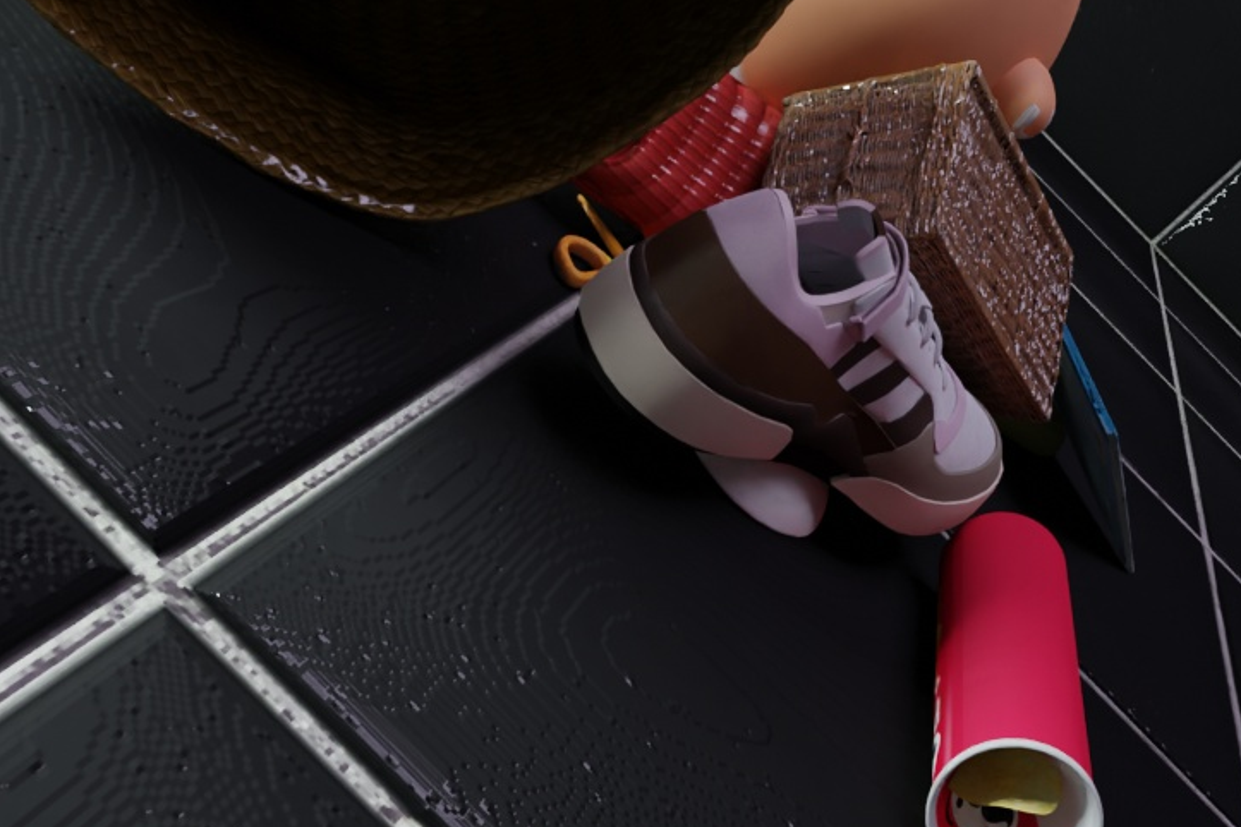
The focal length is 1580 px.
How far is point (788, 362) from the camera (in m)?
0.684
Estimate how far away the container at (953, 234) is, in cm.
86.0
